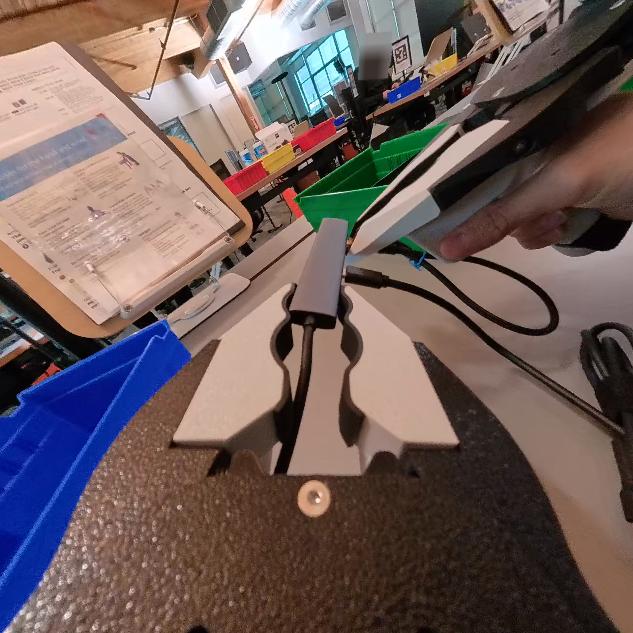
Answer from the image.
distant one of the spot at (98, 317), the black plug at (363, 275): The spot at (98, 317)
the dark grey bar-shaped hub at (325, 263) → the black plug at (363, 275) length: 2.2 cm
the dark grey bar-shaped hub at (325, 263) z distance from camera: 14.3 cm
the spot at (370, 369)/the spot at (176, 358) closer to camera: The spot at (370, 369)
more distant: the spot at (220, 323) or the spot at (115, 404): The spot at (220, 323)
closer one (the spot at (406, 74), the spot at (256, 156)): The spot at (256, 156)
